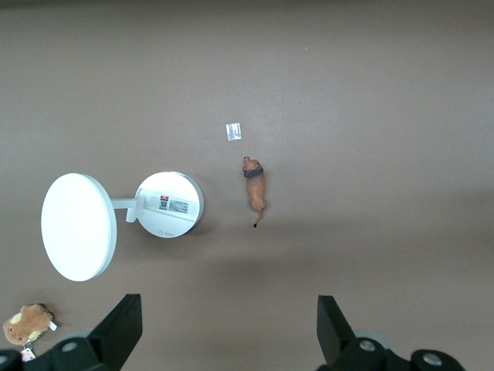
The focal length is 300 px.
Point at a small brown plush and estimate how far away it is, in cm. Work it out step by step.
Pixel: (25, 328)
Endpoints: (17, 313), (38, 336)
Size in the image = √((38 - 17)² + (336 - 313)²) = 31 px
Real size ≈ 5.7 cm
Distance = focal length × real size / size in the image = 300 × 5.7 / 31 = 55.2 cm
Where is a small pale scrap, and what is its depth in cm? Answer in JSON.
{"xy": [234, 133], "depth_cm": 54.7}
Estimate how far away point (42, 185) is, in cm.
57.4
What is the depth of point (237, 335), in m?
0.577
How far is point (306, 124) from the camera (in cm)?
53.8
